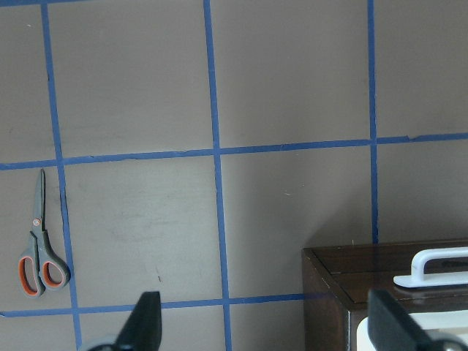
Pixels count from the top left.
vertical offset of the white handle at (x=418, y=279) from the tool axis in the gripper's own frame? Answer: 0.075 m down
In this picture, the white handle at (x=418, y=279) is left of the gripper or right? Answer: right
